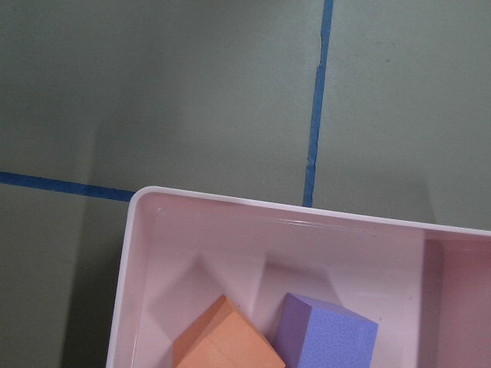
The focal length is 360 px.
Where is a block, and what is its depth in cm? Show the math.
Pixel: (319, 335)
Edge pixels: (278, 327), (372, 351)
Apparent size = sqrt((372 - 278)^2 + (351 - 327)^2) = 97 px
Real size ≈ 8.4 cm
Depth = focal length * real size / apparent size = 360 * 8.4 / 97 = 31.2 cm
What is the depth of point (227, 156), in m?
0.348
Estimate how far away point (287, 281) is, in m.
0.347
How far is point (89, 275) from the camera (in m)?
0.316
